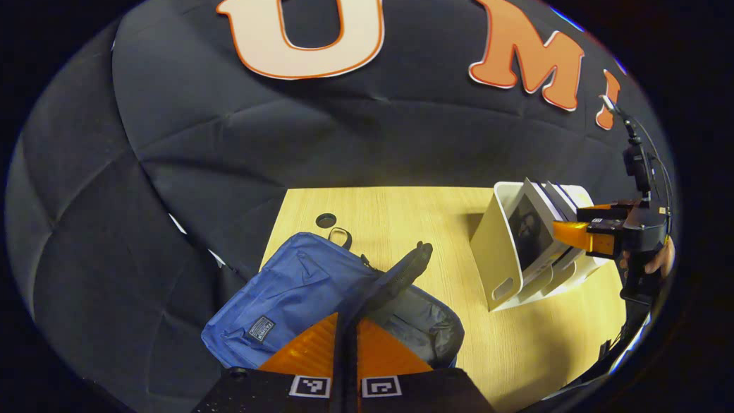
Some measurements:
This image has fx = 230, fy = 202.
- I'd like the distance from the camera to the soft schoolbag at column 292, row 293.
- 337 millimetres
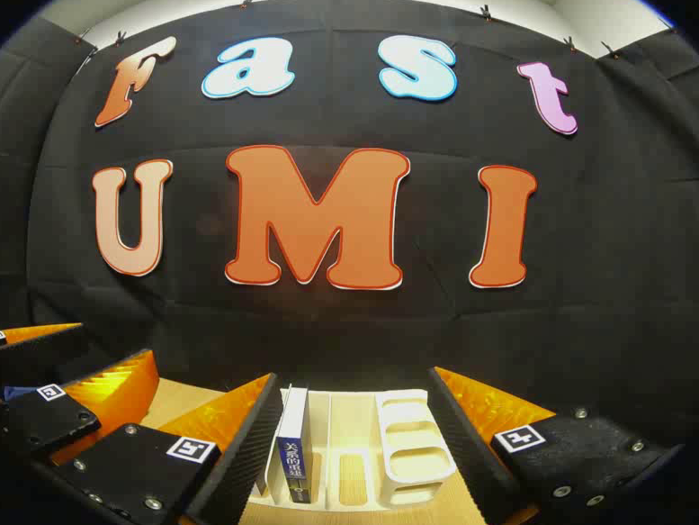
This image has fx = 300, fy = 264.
- I'd like the distance from the camera to the grey-covered book at column 296, row 449.
- 305 millimetres
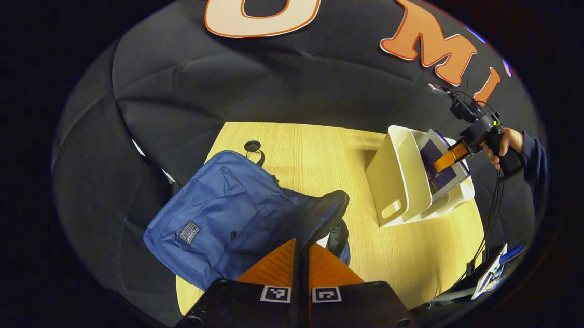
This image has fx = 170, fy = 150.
- I'd like the distance from the camera to the blue schoolbag at column 216, row 212.
- 285 millimetres
